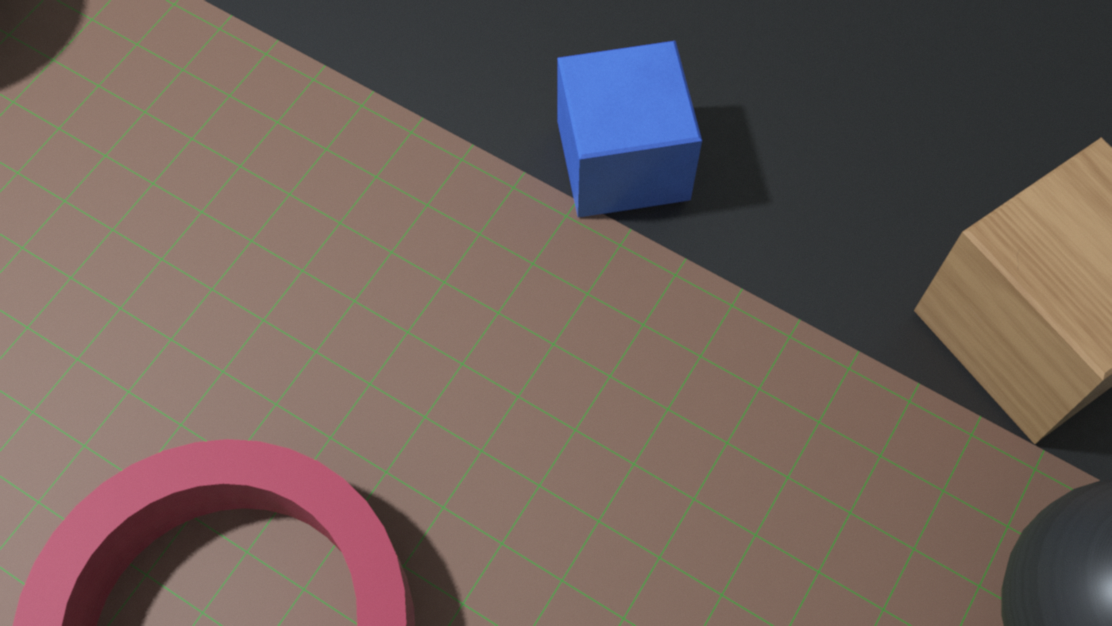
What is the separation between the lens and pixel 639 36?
1.408ft

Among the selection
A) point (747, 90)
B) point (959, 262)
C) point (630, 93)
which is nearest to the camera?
point (959, 262)

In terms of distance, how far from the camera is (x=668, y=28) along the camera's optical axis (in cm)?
43.1

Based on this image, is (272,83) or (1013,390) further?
(272,83)

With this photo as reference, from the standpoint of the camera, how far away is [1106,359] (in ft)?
1.051

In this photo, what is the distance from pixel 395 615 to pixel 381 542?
0.065 feet

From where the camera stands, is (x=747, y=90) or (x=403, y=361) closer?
(x=403, y=361)

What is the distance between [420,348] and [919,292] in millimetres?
155

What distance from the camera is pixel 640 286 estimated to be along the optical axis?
15.27 inches

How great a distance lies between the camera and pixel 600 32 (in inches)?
16.92

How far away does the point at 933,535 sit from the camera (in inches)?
13.97

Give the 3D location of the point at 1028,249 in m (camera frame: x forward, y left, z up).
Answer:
(0.334, -0.126, 0.017)

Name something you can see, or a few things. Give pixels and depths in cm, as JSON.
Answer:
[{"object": "block", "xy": [1035, 295], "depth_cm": 32.8}]

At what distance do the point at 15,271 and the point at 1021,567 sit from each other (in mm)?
305

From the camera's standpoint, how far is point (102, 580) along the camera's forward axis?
1.118ft

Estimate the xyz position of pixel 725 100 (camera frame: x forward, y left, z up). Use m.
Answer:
(0.418, -0.057, 0.071)

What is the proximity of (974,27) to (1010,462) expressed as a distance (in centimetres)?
15.8

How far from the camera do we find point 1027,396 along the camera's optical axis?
0.354 metres
